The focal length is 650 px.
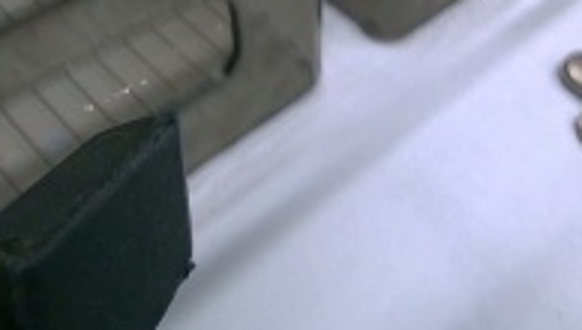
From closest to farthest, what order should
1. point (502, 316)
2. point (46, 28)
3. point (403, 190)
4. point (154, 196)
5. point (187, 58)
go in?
point (154, 196) → point (46, 28) → point (502, 316) → point (403, 190) → point (187, 58)

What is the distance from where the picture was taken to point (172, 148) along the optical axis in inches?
3.36

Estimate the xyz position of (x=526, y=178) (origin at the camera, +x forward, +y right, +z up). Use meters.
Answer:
(0.189, 0.071, -0.004)

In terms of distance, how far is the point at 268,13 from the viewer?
16.6 cm

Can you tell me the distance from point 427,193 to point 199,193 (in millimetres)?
65

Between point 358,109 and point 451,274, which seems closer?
point 451,274

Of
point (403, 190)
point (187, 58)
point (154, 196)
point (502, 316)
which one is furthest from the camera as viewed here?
point (187, 58)

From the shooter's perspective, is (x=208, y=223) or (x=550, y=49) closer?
(x=208, y=223)

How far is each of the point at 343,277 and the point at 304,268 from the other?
1.1 centimetres

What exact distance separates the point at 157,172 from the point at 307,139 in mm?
120

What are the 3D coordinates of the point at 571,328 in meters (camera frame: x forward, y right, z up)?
(0.162, 0.072, -0.043)

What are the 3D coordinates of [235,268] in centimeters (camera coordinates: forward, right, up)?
(17.7, -1.4, -2.7)

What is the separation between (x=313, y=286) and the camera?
0.567 feet

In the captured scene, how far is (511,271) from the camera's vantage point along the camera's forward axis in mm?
172

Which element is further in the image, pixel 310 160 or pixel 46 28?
pixel 310 160

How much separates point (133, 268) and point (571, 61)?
6.98 inches

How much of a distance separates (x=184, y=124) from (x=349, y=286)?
0.196 ft

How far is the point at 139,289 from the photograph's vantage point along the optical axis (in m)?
0.08

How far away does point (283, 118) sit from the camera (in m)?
0.20

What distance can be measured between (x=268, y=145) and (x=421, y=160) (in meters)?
0.05

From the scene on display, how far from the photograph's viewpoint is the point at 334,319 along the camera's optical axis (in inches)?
6.59

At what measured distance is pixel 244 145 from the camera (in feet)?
0.65

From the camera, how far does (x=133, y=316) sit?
0.263ft
